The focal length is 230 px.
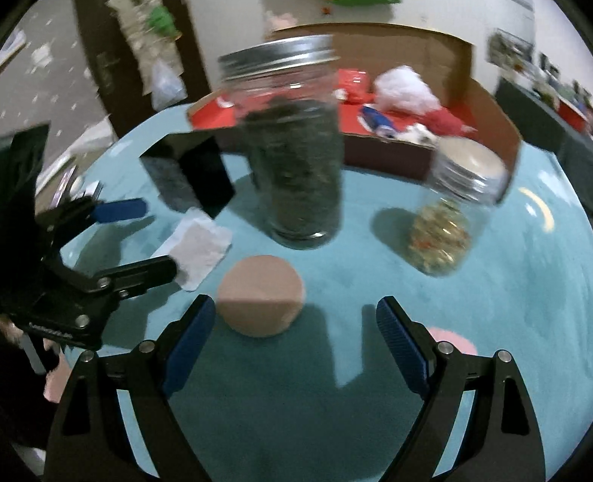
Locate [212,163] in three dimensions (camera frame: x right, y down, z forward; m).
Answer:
(-0.067, -0.061, 0.170)

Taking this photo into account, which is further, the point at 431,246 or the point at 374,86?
the point at 374,86

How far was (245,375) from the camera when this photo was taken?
11.1cm

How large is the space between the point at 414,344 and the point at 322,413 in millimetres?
62

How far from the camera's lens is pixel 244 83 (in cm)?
8.4

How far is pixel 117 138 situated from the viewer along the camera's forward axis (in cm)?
86.3

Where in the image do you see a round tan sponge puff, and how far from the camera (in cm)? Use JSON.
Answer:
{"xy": [261, 296], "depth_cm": 13.5}

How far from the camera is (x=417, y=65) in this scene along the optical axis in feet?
0.876

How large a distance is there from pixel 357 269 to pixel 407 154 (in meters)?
0.106

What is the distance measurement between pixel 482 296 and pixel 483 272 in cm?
2.0

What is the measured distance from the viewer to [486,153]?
0.284 ft

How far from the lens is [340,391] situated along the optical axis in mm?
100

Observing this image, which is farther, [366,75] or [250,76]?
[366,75]

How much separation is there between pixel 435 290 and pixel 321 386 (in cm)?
8.9

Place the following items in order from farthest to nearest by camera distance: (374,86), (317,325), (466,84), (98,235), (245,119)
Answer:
(374,86) → (466,84) → (98,235) → (317,325) → (245,119)

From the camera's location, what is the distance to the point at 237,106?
10.1 cm

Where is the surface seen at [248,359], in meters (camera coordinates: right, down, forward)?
(-0.027, 0.067, 0.118)

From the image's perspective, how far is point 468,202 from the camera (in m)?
0.090
